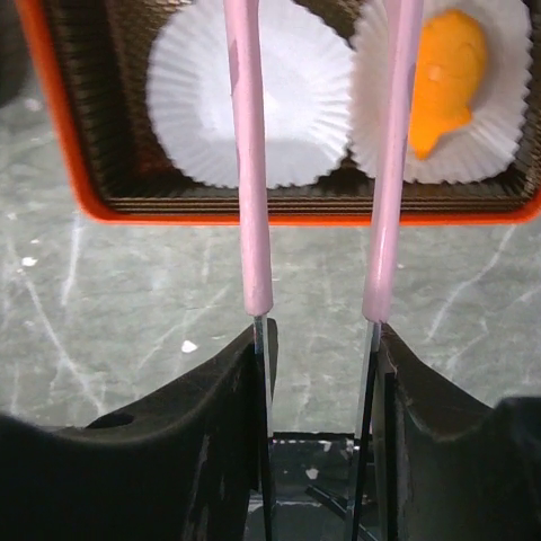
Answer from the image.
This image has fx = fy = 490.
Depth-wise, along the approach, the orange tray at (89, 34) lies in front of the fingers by 12.4 centimetres.
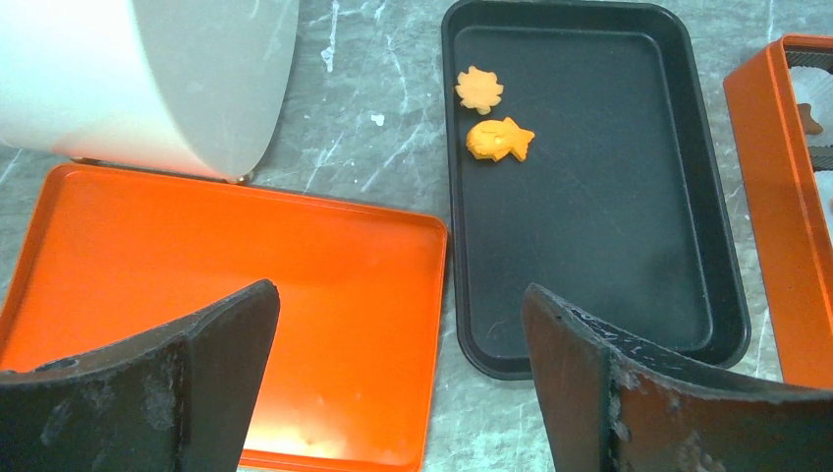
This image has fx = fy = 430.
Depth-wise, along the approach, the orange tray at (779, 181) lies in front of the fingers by 18.9 centimetres.
